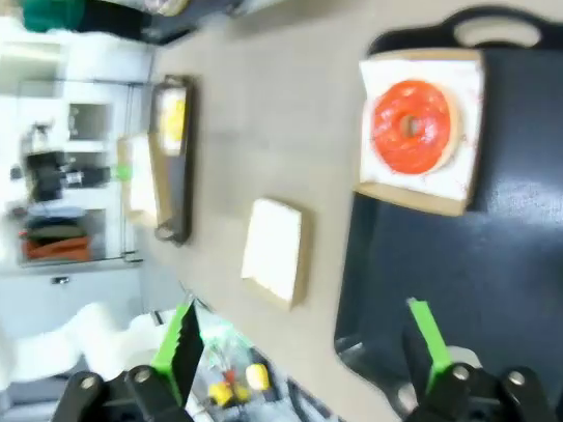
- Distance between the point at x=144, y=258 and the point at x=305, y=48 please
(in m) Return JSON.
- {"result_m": 3.91}
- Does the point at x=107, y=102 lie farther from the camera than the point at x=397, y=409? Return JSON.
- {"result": true}
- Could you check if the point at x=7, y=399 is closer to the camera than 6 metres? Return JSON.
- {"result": true}
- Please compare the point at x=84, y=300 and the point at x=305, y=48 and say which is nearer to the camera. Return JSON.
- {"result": "point at x=305, y=48"}
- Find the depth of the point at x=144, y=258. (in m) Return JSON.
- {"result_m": 3.99}
